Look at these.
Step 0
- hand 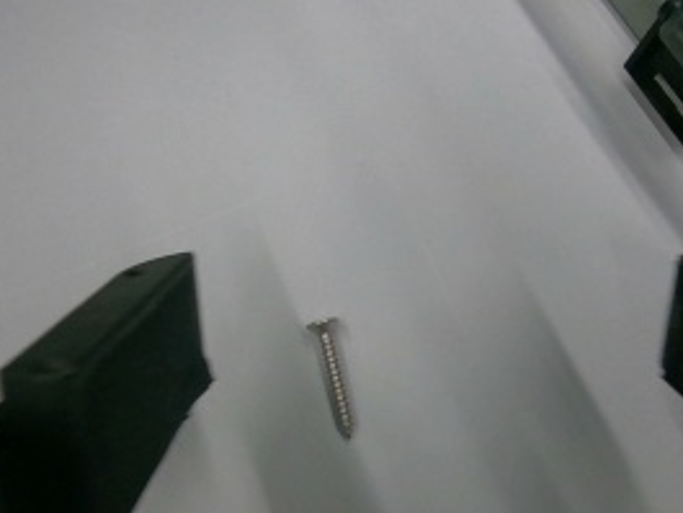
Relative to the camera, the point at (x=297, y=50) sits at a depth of 15.0 cm.
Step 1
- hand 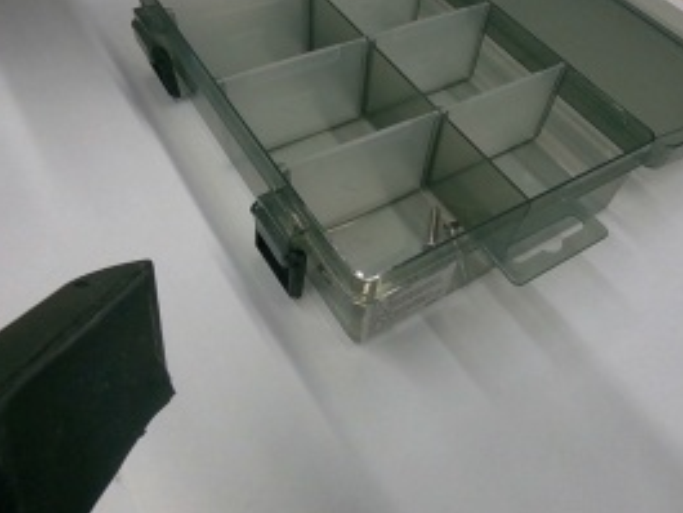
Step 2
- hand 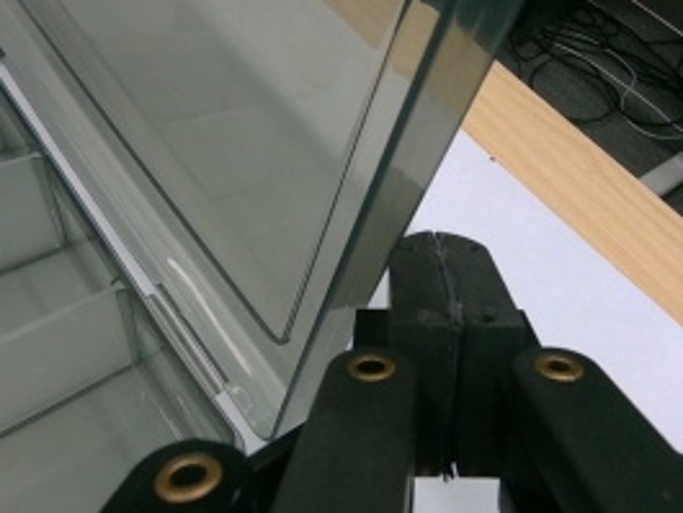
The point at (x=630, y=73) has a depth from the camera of 166.6 cm.
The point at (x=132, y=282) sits 13.8 cm from the camera.
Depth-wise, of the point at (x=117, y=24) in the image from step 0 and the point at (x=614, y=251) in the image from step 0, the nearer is the point at (x=614, y=251) in the image from step 0.
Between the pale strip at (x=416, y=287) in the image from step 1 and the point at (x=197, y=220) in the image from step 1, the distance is 9.3 cm.
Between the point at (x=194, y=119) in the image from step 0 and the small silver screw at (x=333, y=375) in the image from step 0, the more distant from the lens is the point at (x=194, y=119) in the image from step 0.
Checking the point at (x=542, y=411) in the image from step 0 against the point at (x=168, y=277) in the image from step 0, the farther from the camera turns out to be the point at (x=542, y=411) in the image from step 0.
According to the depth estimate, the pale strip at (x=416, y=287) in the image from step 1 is 17.4 cm from the camera.
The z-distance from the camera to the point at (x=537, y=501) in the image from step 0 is 11.0 cm.
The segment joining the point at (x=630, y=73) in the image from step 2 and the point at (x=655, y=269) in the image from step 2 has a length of 168.3 cm.
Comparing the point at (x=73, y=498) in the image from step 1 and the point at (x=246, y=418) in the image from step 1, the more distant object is the point at (x=246, y=418) in the image from step 1.
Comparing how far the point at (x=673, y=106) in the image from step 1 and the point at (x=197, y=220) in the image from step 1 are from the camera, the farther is the point at (x=673, y=106) in the image from step 1.
